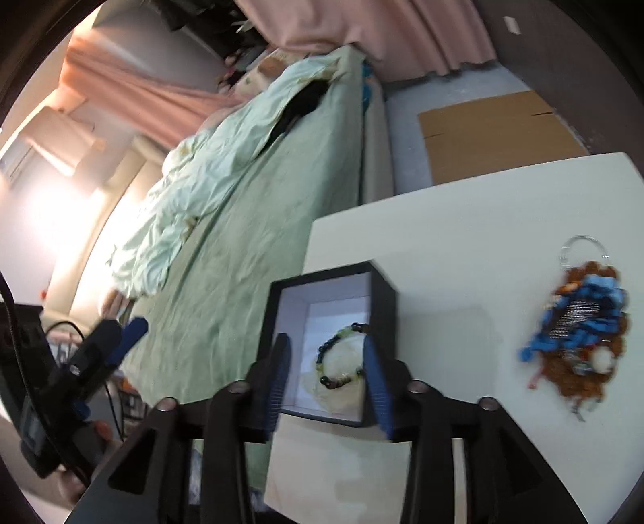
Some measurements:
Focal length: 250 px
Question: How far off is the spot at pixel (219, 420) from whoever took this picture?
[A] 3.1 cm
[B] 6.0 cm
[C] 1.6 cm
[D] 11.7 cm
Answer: B

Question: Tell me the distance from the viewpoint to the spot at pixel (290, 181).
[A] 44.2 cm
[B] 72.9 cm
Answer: A

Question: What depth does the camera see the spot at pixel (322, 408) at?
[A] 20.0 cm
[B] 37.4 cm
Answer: A

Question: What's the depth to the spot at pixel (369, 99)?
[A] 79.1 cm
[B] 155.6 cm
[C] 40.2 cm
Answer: A

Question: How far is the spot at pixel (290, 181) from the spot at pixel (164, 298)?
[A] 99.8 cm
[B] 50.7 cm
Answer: B

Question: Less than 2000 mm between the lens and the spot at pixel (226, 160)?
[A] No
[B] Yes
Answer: B

